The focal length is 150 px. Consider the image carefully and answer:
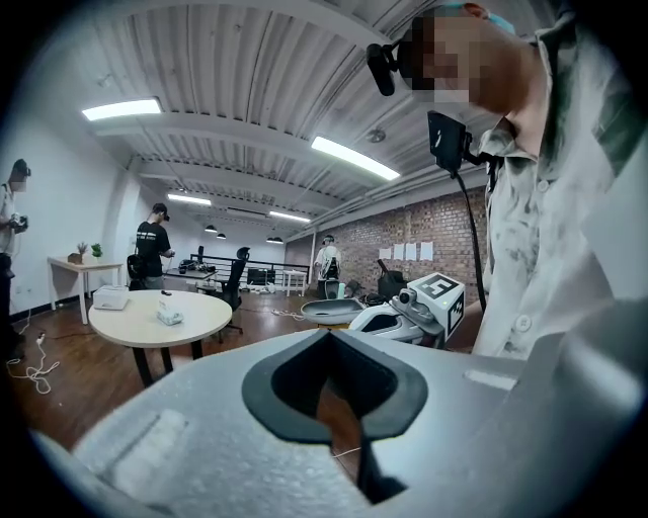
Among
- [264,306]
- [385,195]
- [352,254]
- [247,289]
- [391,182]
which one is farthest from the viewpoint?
[247,289]

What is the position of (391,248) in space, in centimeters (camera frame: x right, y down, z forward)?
(131.3, -14.5, 289.3)

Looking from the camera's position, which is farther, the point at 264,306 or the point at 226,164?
the point at 264,306

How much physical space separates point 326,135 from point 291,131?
52.3 cm

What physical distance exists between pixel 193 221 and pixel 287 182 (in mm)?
4009

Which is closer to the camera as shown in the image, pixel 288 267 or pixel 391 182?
pixel 391 182

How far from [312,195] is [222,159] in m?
2.270

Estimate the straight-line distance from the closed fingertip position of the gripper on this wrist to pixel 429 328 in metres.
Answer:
0.168

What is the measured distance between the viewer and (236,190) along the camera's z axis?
402.5cm

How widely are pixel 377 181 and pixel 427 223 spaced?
47.77 inches

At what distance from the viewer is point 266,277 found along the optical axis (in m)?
4.998

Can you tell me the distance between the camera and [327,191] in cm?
382.2

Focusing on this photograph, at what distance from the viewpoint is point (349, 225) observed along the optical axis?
13.967 ft

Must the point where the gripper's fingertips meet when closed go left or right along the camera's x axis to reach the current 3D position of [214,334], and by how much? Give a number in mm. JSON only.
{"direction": "left", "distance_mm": 1625}

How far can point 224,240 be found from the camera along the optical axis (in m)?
4.981

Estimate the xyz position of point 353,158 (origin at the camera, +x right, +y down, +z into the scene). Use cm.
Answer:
(32.9, -111.9, 156.6)

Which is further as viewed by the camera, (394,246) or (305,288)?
(305,288)

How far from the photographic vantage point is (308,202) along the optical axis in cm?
381.0

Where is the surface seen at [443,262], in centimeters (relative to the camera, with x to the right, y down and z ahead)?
(177.3, 10.4, 194.8)

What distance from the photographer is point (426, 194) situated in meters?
2.237

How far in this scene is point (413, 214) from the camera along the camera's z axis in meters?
2.484

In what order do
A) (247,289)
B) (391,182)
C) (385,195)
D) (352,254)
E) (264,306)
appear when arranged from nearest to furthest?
(391,182)
(385,195)
(264,306)
(352,254)
(247,289)

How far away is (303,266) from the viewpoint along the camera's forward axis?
16.312 ft

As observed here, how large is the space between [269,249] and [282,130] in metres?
4.270

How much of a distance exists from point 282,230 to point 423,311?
5892mm

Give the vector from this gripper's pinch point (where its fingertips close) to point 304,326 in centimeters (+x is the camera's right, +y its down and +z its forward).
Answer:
(-39.2, 125.0, 253.8)

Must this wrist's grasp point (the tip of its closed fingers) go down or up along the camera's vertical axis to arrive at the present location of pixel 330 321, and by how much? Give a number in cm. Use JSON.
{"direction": "down", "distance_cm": 36.8}
